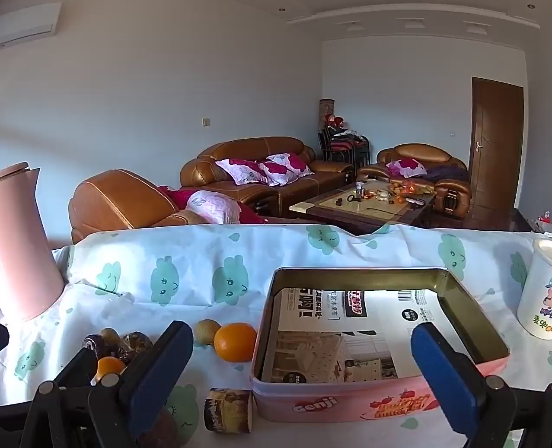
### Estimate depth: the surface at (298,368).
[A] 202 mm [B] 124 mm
[A]

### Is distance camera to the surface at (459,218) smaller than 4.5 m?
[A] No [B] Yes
[B]

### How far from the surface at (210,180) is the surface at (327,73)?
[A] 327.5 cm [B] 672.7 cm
[A]

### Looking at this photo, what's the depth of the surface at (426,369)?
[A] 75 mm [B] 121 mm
[A]

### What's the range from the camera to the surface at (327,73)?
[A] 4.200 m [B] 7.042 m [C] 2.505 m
[A]

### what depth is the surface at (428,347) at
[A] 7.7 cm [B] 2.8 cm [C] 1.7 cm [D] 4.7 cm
[A]

